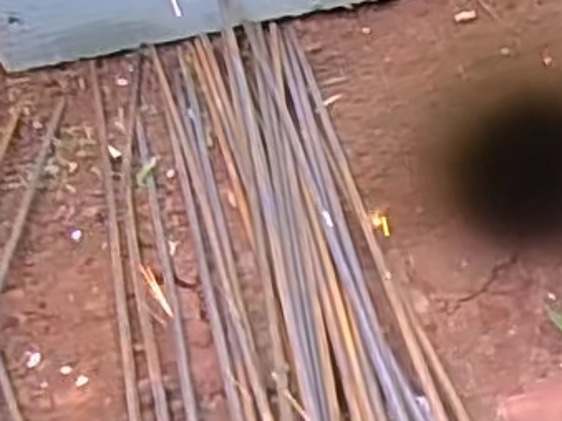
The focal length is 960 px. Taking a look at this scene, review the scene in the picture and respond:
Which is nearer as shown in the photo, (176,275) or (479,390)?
(479,390)

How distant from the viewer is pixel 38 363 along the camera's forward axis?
2.373 ft

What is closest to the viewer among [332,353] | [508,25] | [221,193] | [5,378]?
[332,353]

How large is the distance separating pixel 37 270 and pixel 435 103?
1.219 ft

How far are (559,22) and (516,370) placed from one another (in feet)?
1.365

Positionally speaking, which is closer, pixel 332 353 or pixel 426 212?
pixel 332 353

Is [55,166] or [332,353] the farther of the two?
[55,166]

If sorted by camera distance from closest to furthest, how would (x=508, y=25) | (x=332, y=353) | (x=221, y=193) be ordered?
(x=332, y=353), (x=221, y=193), (x=508, y=25)

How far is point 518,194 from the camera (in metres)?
0.772

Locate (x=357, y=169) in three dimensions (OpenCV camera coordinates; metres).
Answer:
(0.066, -0.035, 0.821)

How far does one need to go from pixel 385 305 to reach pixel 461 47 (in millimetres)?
333

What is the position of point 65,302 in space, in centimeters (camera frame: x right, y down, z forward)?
(-16.1, 6.9, 76.3)

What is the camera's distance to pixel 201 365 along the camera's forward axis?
0.695 metres

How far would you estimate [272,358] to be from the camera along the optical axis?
0.688 meters

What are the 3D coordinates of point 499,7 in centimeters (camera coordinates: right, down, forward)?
(22.5, -20.9, 96.0)

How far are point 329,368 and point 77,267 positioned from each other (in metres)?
0.253

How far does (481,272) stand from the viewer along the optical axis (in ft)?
2.352

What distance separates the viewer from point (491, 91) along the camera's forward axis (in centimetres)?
86.9

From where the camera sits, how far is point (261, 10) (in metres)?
1.012

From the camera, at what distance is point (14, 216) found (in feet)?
2.839

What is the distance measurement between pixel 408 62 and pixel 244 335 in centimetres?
36.4

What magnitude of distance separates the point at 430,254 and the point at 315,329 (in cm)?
12.6

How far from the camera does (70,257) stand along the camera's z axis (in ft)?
2.654
